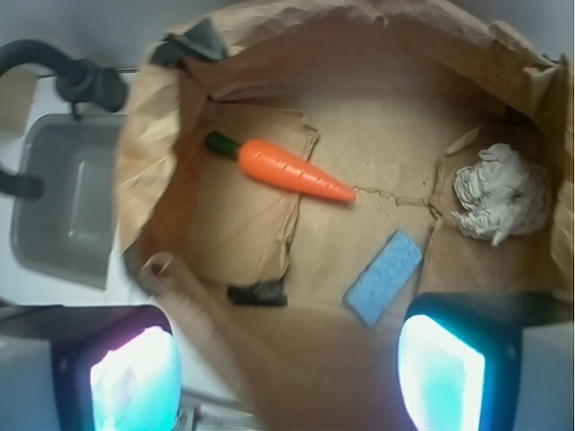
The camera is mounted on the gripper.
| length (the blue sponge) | 6.4 centimeters. |
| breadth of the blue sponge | 2.6 centimeters. |
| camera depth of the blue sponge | 20.7 centimeters. |
